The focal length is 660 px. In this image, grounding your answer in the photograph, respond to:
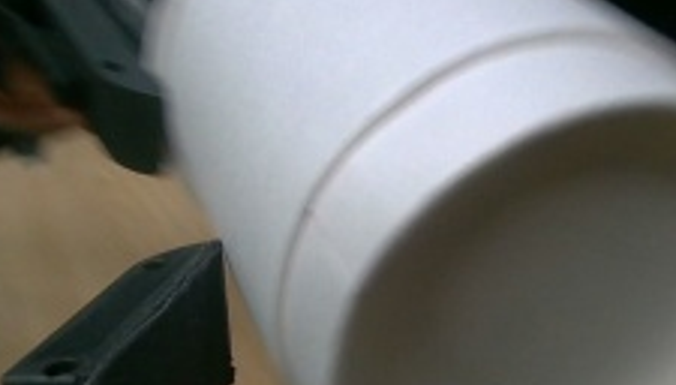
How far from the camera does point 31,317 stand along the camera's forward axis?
0.423m

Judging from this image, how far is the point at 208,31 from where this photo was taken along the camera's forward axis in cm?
12.6

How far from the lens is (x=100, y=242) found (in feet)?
1.597

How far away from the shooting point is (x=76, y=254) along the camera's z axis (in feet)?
1.563

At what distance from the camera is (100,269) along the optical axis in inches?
18.03

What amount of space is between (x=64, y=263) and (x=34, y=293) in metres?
0.031

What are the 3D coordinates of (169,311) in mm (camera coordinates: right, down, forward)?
(-17, 13, 70)

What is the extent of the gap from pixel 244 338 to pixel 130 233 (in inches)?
6.15

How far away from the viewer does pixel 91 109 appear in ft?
0.467

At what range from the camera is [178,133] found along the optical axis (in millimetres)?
133

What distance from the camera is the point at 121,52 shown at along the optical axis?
0.142 meters

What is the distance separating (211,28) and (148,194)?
16.93 inches

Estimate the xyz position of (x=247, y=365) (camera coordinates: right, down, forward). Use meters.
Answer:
(-0.048, 0.095, 0.358)

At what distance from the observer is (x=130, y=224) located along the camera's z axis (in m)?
0.499

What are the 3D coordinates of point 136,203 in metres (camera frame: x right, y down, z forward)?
(-0.153, 0.010, 0.527)
